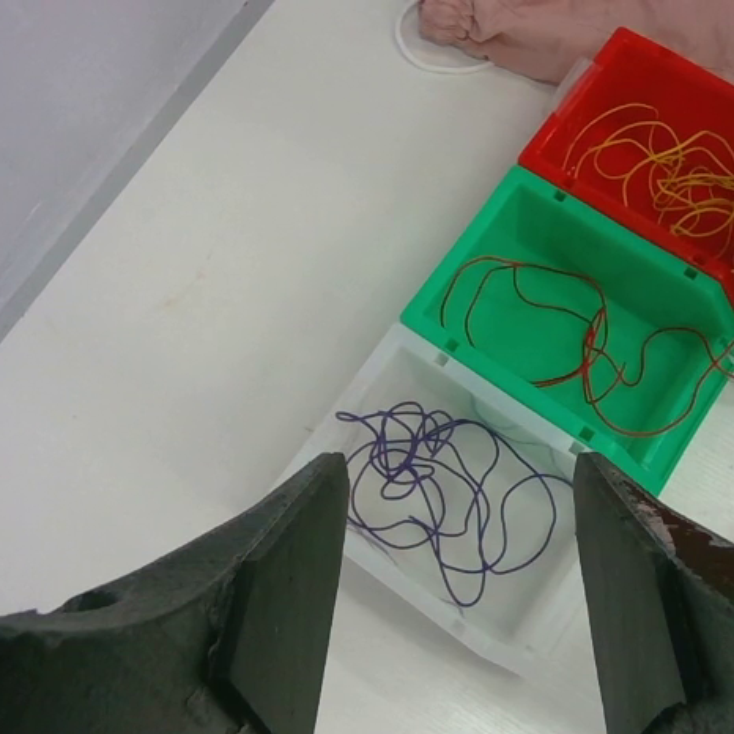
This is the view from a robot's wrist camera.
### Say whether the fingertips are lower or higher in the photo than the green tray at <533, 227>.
lower

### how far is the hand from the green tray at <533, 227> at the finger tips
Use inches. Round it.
13

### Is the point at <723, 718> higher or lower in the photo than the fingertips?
lower

